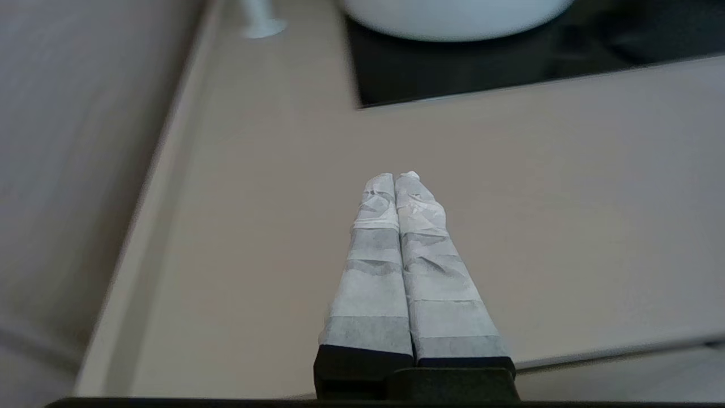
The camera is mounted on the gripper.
the pot located at 452,17 vs point 599,265 farther: the pot located at 452,17
more remote of point 26,42 and point 623,306: point 26,42
closer one (point 502,315, point 621,220): point 502,315
depth reading for point 60,334: 29.7 centimetres
